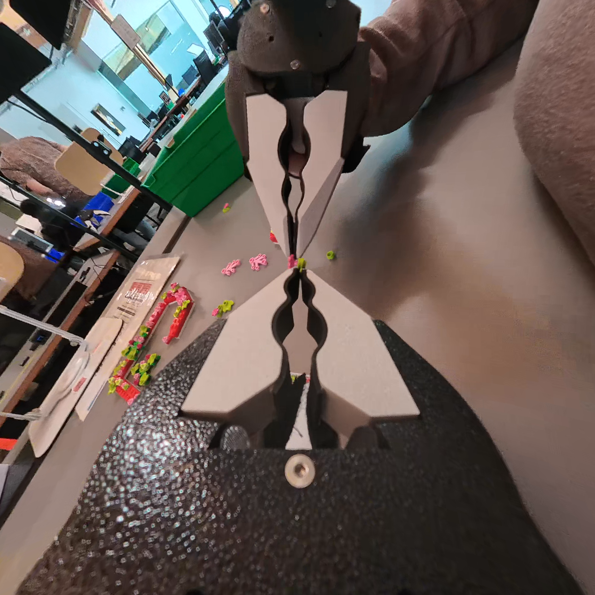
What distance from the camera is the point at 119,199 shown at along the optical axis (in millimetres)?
1765

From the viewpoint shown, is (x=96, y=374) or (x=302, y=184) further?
(x=96, y=374)

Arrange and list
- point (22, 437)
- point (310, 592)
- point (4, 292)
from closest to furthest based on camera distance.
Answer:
point (310, 592)
point (4, 292)
point (22, 437)

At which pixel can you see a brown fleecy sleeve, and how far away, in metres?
(434, 58), 0.214 metres

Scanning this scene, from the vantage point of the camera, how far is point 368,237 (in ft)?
0.698

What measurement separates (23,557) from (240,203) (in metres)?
0.505

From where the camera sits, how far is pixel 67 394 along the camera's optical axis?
423mm

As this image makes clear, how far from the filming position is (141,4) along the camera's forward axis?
14.834 ft

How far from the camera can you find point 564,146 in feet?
0.333

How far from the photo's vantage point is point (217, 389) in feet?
0.229

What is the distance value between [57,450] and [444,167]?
1.913ft

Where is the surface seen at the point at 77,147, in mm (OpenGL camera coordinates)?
(-1263, 858, -1433)

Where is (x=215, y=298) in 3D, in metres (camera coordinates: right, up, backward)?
(-0.101, -0.001, -0.308)

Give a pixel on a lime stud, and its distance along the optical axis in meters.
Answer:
(330, 255), 0.222 meters

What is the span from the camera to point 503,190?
6.48 inches

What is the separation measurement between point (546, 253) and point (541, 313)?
35 mm

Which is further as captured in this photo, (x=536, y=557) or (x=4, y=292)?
(x=4, y=292)

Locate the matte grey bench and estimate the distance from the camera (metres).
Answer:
(434, 289), 0.158 metres

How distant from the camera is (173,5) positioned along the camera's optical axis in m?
4.569

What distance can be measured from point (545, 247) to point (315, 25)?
0.601 feet
